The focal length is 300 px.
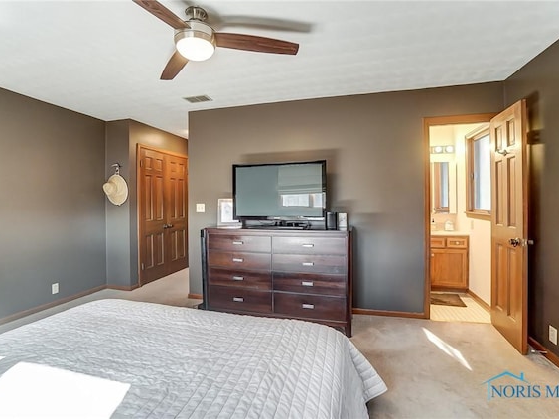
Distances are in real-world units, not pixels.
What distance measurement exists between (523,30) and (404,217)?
1837mm

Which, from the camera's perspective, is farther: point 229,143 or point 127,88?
point 229,143

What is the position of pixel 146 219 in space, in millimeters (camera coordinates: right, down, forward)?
(-2060, 162, 4633)

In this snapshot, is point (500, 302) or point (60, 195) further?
point (60, 195)

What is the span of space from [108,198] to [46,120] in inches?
49.2

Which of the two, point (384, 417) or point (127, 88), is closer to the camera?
point (384, 417)

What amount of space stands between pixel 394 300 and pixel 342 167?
1603mm

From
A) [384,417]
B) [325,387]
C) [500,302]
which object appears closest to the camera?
[325,387]

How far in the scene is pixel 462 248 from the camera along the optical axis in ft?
13.7

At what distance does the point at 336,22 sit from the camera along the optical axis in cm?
207

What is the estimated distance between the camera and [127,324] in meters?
1.60

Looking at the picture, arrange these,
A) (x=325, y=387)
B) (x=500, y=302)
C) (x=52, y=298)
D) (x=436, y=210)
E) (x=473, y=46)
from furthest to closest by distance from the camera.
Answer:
1. (x=436, y=210)
2. (x=52, y=298)
3. (x=500, y=302)
4. (x=473, y=46)
5. (x=325, y=387)

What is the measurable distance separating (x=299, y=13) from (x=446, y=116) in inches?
83.0

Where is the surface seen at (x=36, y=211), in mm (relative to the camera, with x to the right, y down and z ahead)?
(-2840, 29, 3476)

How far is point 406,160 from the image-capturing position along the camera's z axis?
333 centimetres

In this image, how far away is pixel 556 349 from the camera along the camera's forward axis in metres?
2.34

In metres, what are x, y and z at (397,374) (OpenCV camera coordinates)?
(0.86, 1.21, 2.21)

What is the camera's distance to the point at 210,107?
387cm

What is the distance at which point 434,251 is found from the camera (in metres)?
4.26

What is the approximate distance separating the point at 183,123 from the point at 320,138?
2279 mm

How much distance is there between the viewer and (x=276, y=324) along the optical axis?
163 cm

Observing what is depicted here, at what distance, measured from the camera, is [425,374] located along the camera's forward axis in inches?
87.2

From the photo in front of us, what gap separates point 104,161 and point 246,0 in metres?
3.60
